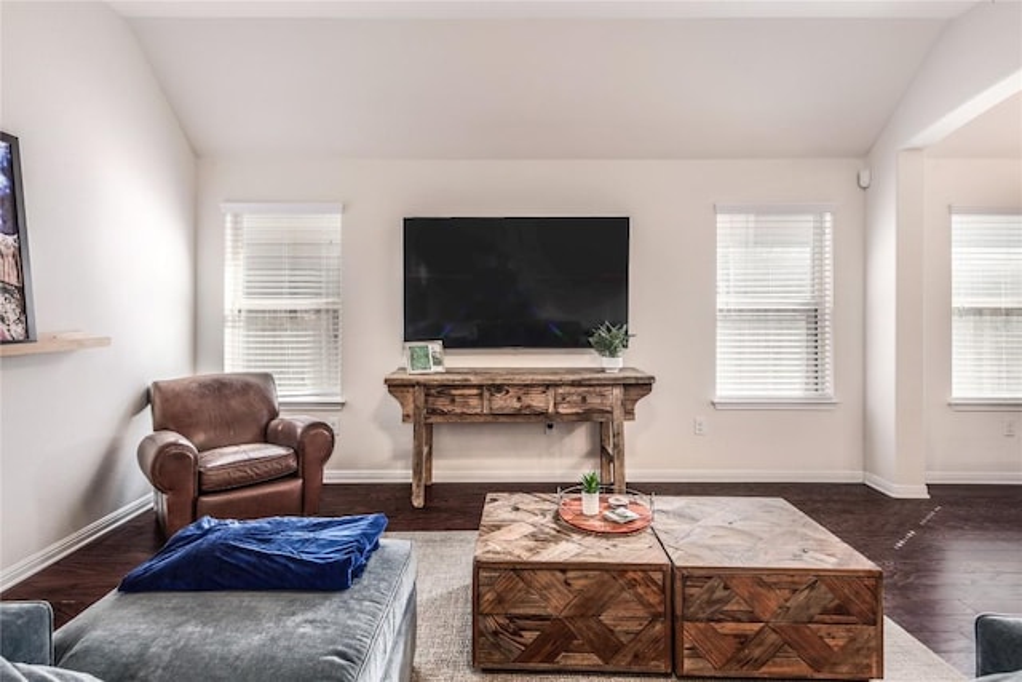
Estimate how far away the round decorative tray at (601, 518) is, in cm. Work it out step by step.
Opposite edges: (556, 513), (652, 515)
Real size ≈ 37.4 cm
Apparent size = √((652 - 556)² + (515 - 513)²) = 96 px
Focal length ≈ 540 px
Distance from the camera = focal length · real size / apparent size = 540 · 37.4 / 96 = 210.4 cm
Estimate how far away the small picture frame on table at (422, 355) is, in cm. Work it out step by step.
Opposite edges: (404, 356), (444, 356)
Real size ≈ 27.2 cm
Apparent size = 444 - 404 = 40 px
Distance from the camera = focal length · real size / apparent size = 540 · 27.2 / 40 = 367.2 cm
